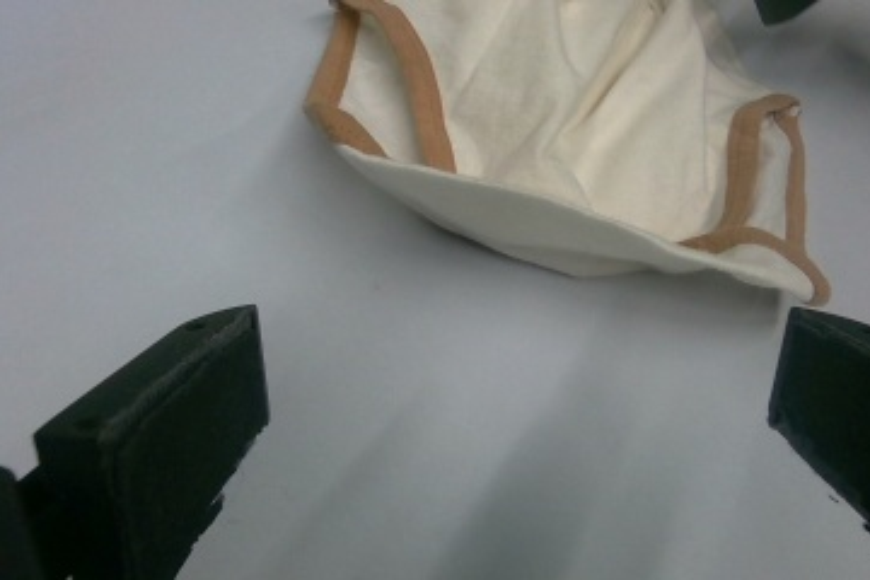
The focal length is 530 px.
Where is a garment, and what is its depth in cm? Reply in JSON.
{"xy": [564, 134], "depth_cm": 20.9}
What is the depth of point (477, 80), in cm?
21.6
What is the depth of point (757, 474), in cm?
14.6
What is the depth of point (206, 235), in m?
0.158
